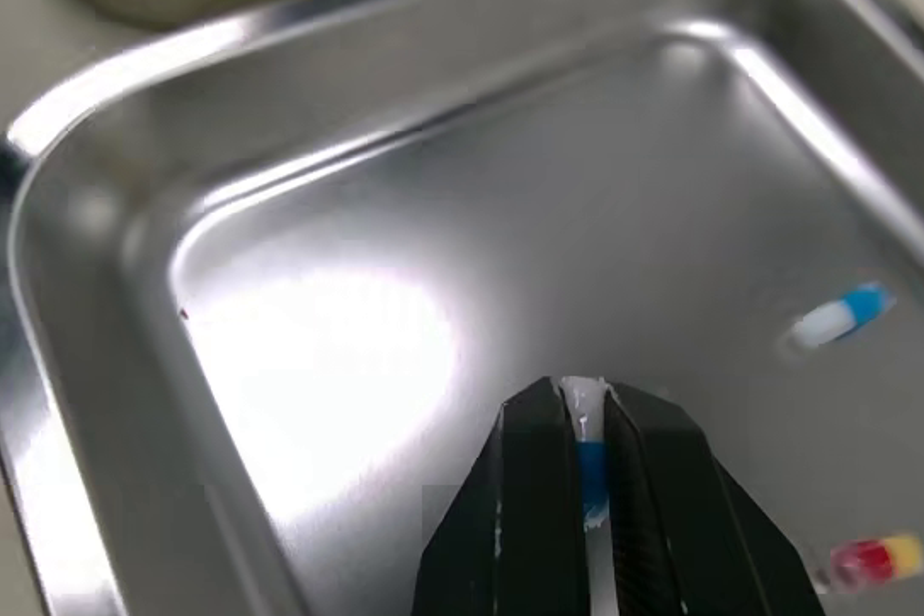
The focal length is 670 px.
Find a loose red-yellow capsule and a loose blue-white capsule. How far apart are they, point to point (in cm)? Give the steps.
Loose red-yellow capsule: at (880, 562), depth ≈ 12.7 cm
Loose blue-white capsule: at (838, 320), depth ≈ 14.8 cm
Difference in the image plane ≈ 4.8 cm
Depth difference = 14.8 − 12.7 = 2.1 cm
Distance = √(difference in the image plane² + depth difference²) = √(4.8² + 2.1²) = 5.2 cm
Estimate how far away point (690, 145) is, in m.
0.170
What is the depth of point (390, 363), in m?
0.139
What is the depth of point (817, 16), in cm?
16.9
